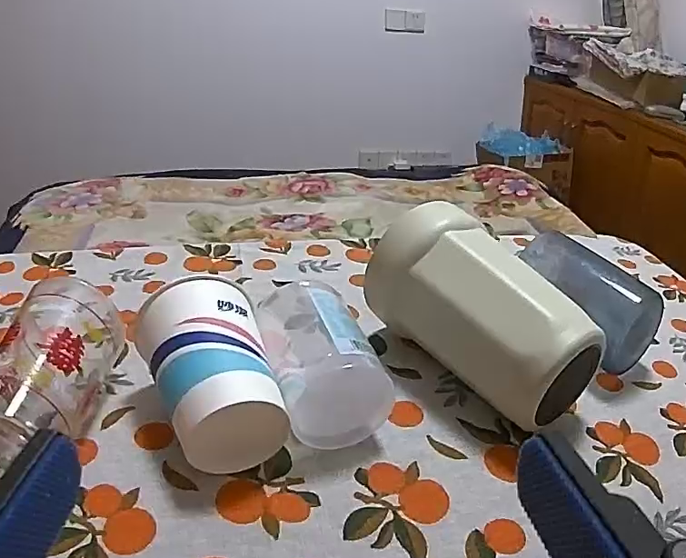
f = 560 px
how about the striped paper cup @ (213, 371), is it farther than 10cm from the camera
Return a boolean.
true
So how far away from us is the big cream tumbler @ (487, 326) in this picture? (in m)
Around 0.281m.
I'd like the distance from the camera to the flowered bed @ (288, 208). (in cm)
Approximately 129.6cm.
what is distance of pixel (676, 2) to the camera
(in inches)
69.2in or so.
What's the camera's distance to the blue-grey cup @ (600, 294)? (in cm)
Estimated at 33.3cm.
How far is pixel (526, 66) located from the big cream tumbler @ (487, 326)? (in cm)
Straight line: 234.4cm.
